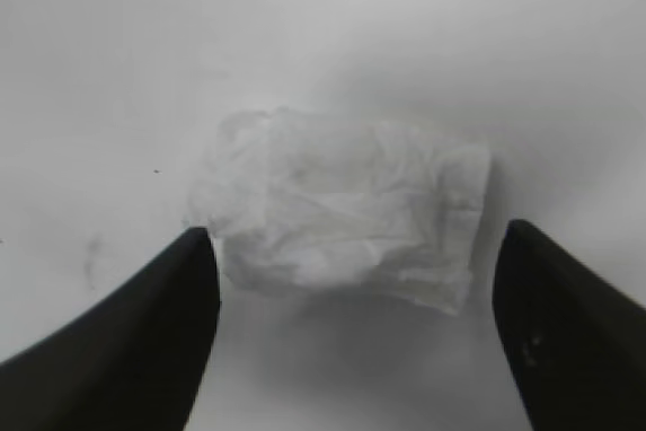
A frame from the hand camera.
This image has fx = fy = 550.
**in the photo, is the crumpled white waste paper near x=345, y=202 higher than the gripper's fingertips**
Yes.

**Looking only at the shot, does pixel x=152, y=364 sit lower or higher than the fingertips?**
Lower.

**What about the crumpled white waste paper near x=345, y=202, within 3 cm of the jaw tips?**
Yes.

